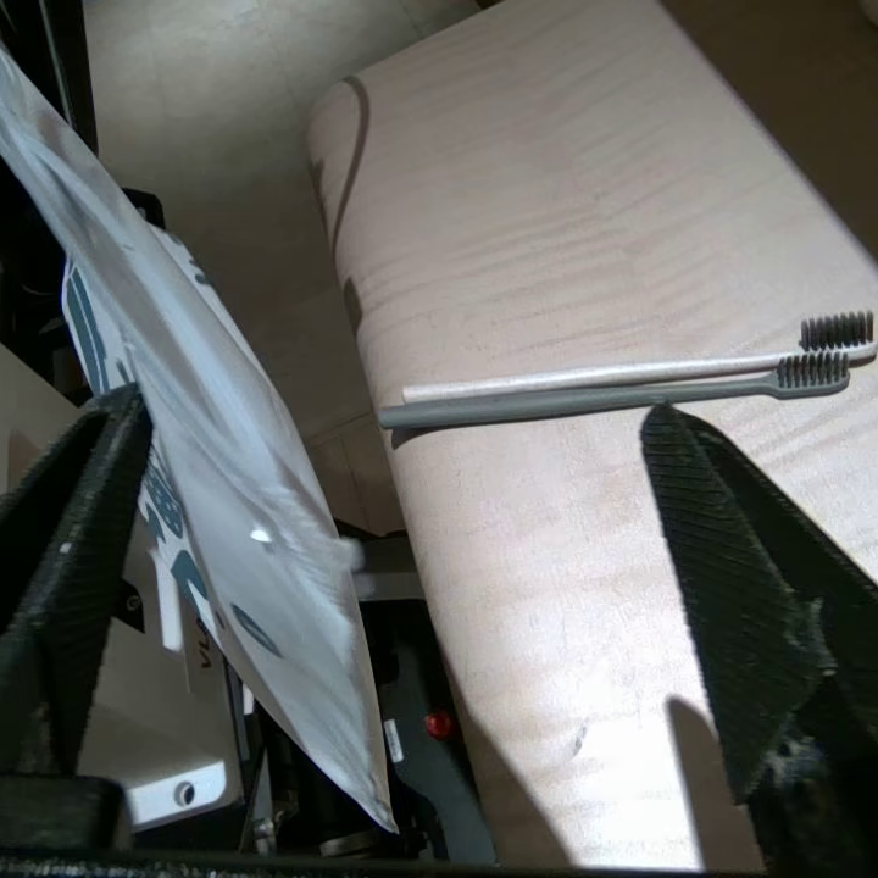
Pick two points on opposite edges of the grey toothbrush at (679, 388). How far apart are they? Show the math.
True span ~ 18.1 cm
Opposite edges: (378, 421), (847, 370)
Span in the image = sqrt((847 - 378)**2 + (421 - 370)**2) = 472 px
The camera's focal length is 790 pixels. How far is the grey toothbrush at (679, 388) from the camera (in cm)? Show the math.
Distance from the camera = focal length * true span / span in the image = 790 * 18.1 / 472 = 30.3 cm
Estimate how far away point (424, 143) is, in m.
0.432
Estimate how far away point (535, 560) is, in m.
0.303
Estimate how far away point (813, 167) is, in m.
0.336
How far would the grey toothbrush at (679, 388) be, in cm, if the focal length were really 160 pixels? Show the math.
Distance from the camera = focal length * true span / span in the image = 160 * 18.1 / 472 = 6.1 cm
